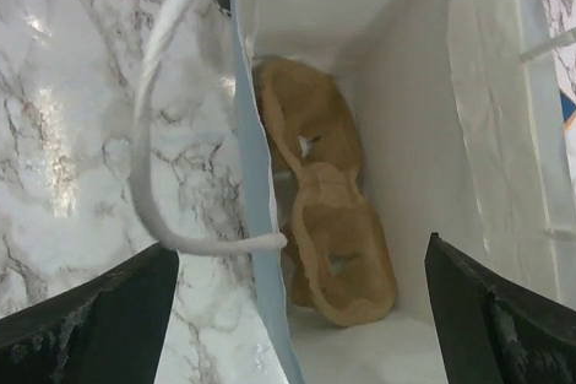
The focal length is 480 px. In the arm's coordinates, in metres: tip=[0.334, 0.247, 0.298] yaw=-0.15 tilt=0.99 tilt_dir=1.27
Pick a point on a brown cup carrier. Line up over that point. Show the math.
Brown cup carrier: at (344, 277)
Where the gripper would land: (241, 247)
Gap right in the picture ≈ 0.082 m
Gap up in the picture ≈ -0.026 m
Picture right, in the arm's axes = (cos(yaw), sin(yaw)) = (cos(-0.15), sin(-0.15)) = (0.989, -0.149)
Picture up, in the arm's axes = (-sin(yaw), cos(yaw)) = (0.149, 0.989)
Move = gap right × picture right + gap up × picture up = 0.082 × (0.989, -0.149) + (-0.026) × (0.149, 0.989) = (0.077, -0.038) m
Goal = tip + move = (0.334, 0.247) + (0.077, -0.038) = (0.411, 0.209) m
Length of the move = √(0.077² + (-0.038)²) = 0.086 m
Lined up before moving (within 0.02 m)? 0.086 ≥ 0.02, so no
